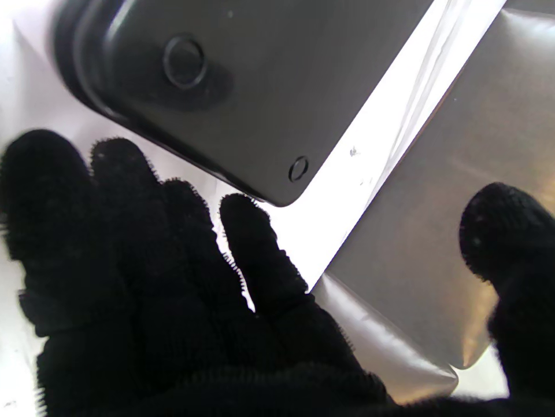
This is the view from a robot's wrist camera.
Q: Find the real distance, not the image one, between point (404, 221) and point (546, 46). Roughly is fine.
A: 24 centimetres
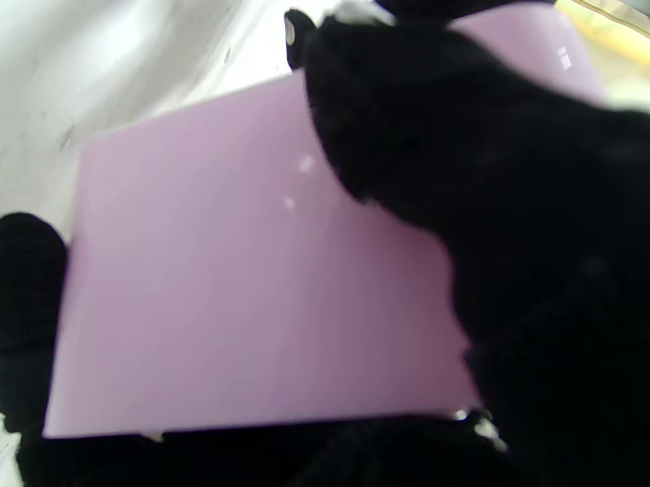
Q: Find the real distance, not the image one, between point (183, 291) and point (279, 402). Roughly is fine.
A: 3 centimetres
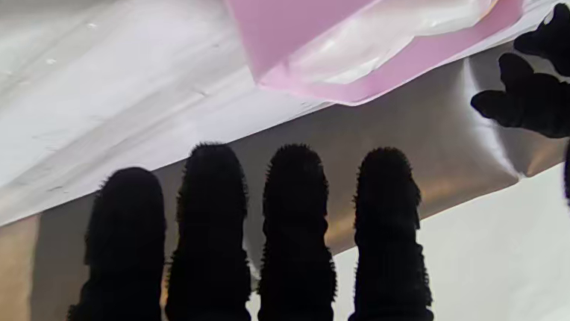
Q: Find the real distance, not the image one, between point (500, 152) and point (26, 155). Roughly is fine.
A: 56 centimetres
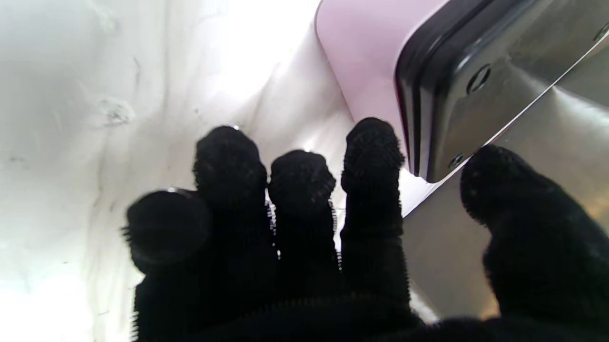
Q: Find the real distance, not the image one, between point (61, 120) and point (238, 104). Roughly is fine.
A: 8 centimetres
